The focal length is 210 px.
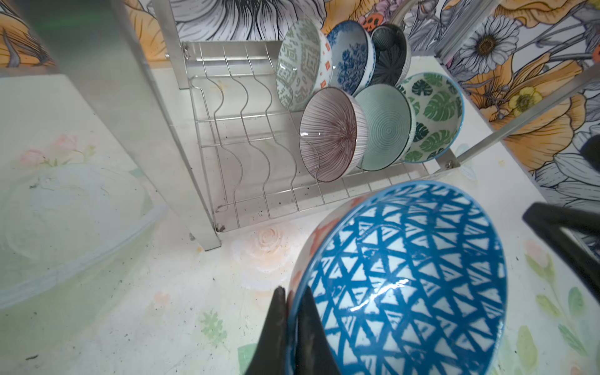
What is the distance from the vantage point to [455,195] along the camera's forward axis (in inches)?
4.40

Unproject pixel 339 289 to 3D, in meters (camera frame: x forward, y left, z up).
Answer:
(0.130, -0.029, -0.063)

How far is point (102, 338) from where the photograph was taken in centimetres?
21.4

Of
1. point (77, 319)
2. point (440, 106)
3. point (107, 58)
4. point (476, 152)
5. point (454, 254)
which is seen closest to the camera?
point (107, 58)

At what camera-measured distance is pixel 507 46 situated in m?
0.507

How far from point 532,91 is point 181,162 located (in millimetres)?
741

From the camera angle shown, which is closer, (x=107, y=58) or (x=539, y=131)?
(x=107, y=58)

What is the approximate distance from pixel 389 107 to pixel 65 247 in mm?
426

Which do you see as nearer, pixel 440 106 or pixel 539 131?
pixel 440 106

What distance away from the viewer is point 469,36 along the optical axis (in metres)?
0.570

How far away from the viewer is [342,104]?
0.254 metres

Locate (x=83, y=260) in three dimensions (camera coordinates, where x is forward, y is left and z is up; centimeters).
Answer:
(23.8, 23.6, -8.4)

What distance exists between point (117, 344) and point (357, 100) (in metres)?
0.401

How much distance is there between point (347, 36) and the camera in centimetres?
34.7

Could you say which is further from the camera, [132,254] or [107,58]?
[132,254]

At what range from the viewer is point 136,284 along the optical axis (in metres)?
0.238

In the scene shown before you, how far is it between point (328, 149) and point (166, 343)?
289 mm

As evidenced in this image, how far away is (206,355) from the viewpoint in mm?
223

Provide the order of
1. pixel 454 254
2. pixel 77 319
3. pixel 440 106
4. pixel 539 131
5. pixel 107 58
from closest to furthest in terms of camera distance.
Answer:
pixel 107 58 < pixel 454 254 < pixel 77 319 < pixel 440 106 < pixel 539 131

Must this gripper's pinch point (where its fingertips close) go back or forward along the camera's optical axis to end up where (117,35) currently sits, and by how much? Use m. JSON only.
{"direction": "back", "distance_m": 0.039}

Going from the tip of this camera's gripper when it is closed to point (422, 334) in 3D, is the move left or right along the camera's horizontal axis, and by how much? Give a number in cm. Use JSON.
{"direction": "right", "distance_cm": 8.0}

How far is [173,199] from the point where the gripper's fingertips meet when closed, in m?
0.094

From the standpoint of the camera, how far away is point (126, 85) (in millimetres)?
66

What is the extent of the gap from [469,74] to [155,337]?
0.858m

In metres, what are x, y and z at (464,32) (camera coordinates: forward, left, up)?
(0.568, -0.467, 0.376)

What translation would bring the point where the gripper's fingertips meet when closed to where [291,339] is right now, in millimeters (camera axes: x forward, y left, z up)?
(-21, -1, -1)

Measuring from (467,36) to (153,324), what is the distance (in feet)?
2.894
